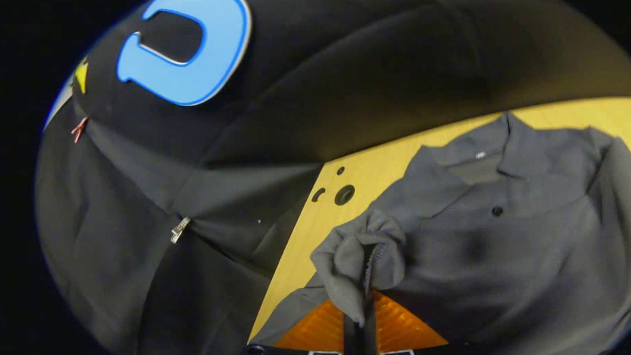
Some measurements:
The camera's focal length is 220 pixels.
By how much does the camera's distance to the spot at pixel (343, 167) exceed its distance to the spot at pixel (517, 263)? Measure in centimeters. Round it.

42cm

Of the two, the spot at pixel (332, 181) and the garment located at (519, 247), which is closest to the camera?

The garment located at (519, 247)

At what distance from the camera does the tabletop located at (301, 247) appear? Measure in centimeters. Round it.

43cm

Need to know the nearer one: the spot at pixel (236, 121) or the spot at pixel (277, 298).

The spot at pixel (277, 298)

